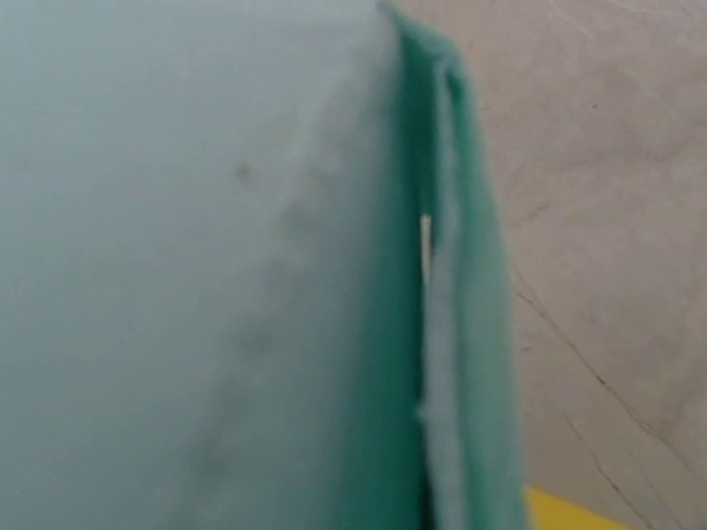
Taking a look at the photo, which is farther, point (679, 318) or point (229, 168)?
point (229, 168)

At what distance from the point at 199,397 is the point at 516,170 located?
6.6 cm

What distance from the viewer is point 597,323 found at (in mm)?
116

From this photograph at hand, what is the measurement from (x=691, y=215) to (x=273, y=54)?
0.290 feet

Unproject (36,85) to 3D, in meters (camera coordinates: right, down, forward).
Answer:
(-0.067, -0.038, 0.152)

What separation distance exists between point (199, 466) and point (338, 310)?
3.2cm

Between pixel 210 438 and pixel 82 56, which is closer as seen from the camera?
pixel 210 438

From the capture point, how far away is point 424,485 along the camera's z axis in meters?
0.08

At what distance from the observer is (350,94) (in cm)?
14.2

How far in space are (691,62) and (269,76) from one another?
0.08 m

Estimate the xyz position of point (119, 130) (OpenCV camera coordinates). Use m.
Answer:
(-0.047, -0.027, 0.144)

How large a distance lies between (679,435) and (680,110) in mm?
54

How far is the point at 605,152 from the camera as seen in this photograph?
119mm

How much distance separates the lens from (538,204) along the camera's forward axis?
122 millimetres

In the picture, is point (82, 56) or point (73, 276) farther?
point (82, 56)

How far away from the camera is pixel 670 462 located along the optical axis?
0.11 metres

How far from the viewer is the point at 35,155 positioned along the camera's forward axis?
14.4cm

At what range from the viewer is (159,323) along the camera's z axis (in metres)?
0.12

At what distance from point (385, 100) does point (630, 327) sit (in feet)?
0.21

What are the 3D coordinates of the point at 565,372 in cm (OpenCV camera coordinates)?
(3.5, 1.8, 11.6)

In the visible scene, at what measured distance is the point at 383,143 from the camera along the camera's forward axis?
0.14 m
